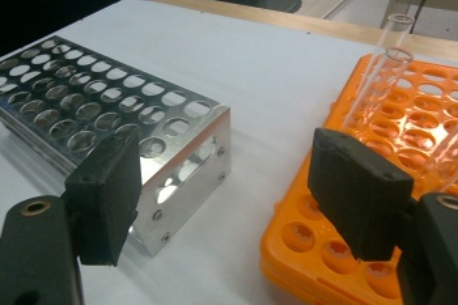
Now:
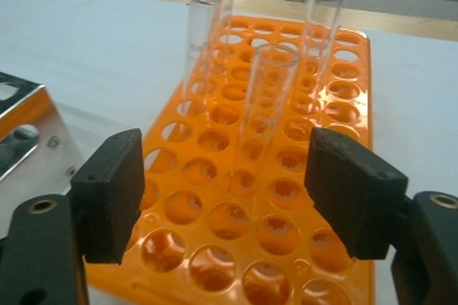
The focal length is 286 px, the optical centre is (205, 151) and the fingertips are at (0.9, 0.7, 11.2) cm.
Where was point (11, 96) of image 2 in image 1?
[207, 112]
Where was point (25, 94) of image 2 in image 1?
[218, 112]
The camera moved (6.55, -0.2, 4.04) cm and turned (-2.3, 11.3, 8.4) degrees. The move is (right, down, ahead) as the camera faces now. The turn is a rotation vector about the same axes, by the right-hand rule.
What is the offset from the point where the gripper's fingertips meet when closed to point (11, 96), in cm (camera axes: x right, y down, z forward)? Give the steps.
In image 1: (207, 112)
Lens distortion: small
Without the rotation = (207, 112) rotated by (2.3, -11.3, -8.4) degrees = (143, 104)
Disparity in x = 143 − 11 = 132 px
Pixels from centre = 143 − 205 = -62 px
Depth = (focal length × move right − pixels from centre × move ahead) / disparity = (286 × 6.55 − (-62) × 4.04) / 132 = (1873.3 − (-250.48)) / 132 = 2123.78 / 132 = 16.1 cm
Right of the camera ≈ -11.1 cm
Down from the camera ≈ -3.2 cm
Offset = (right, down, depth) − fingertips = (-11.1, -3.2, 16.1) − (0.9, 0.7, 11.2) = (-12.0, -3.9, 4.9) cm
Between the fingers? no
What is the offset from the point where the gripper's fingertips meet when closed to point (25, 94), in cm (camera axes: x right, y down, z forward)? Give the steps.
In image 1: (218, 112)
Lens distortion: small
Without the rotation = (218, 112) rotated by (2.3, -11.3, -8.4) degrees = (154, 102)
Disparity in x = 154 − 25 = 129 px
Pixels from centre = 154 − 205 = -51 px
Depth = (focal length × move right − pixels from centre × move ahead) / disparity = (286 × 6.55 − (-51) × 4.04) / 129 = (1873.3 − (-206.04)) / 129 = 2079.34 / 129 = 16.1 cm
Right of the camera = (x − centre x) × depth / focal length = (25 − 205) × 16.1 / 286 = -10.1 cm
Down from the camera = (y − centre y) × depth / focal length = (94 − 151) × 16.1 / 286 = -3.2 cm
Offset = (right, down, depth) − fingertips = (-10.1, -3.2, 16.1) − (0.9, 0.7, 11.2) = (-11.0, -3.9, 4.9) cm
Between the fingers? no
